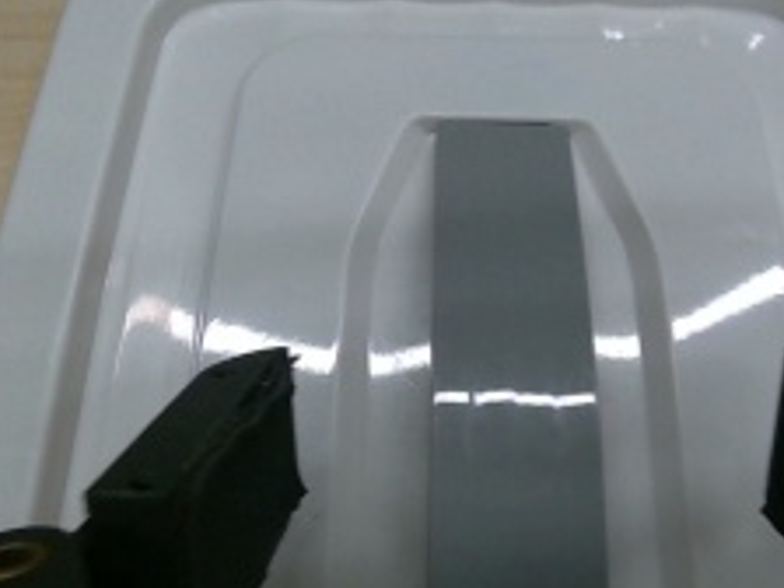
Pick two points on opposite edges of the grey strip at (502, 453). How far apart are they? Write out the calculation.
True size ≈ 2.6 cm
Edges: (432, 453), (600, 453)
Size in the image = 600 − 432 = 168 px
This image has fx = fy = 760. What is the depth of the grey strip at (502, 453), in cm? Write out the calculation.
Depth = focal length × true size ÷ size in the image = 760 × 2.6 ÷ 168 = 11.8 cm
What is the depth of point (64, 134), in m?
0.14
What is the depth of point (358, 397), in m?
0.13
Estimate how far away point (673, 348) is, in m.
0.14
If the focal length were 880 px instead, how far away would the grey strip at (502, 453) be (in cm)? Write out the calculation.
Depth = focal length × true size ÷ size in the image = 880 × 2.6 ÷ 168 = 13.6 cm
